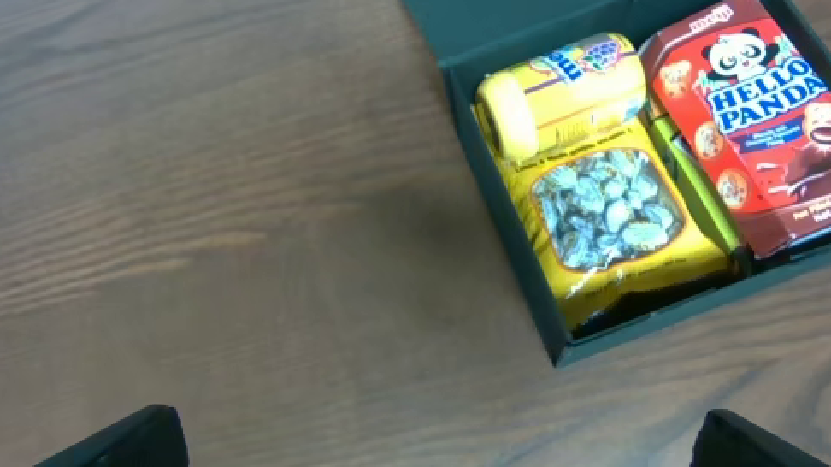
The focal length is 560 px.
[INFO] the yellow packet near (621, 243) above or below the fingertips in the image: above
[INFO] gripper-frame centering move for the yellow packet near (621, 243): 4.4 inches to the right, 2.9 inches down
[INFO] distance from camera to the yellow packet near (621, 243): 12.9 inches
